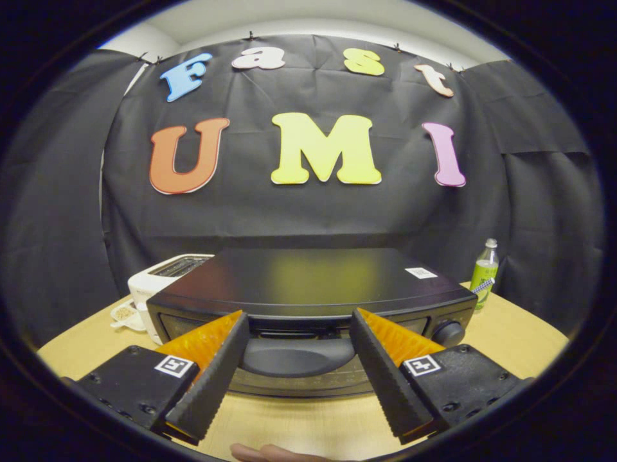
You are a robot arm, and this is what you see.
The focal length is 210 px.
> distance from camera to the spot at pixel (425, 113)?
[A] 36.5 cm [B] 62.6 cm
[B]
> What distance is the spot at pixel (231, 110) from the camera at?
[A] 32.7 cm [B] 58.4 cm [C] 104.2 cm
[B]
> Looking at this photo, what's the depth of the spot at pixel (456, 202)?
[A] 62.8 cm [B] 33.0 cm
[A]
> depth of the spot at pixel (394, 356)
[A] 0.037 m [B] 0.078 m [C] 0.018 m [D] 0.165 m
[B]
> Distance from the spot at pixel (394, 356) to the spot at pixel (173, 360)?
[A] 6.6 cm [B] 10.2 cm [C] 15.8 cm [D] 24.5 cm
[B]
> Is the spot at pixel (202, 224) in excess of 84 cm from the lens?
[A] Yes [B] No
[B]
